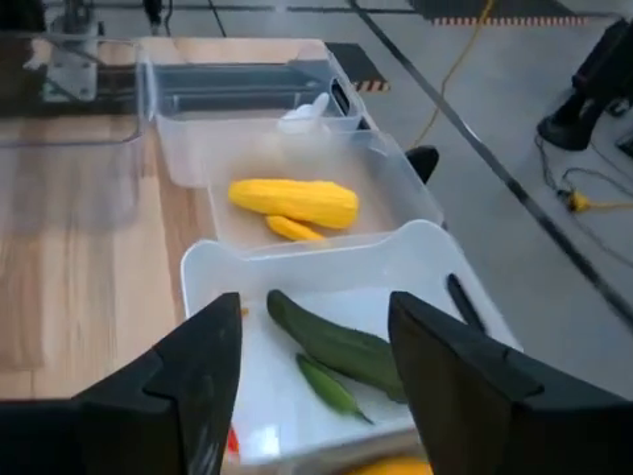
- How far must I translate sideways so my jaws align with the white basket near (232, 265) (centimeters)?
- left 4.1 centimeters
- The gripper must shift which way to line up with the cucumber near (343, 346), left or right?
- right
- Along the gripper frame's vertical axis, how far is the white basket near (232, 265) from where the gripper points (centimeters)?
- down 6.9 centimeters
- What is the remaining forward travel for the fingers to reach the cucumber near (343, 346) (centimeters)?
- 15.9 centimeters
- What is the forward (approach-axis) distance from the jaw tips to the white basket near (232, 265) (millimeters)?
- 185 millimeters
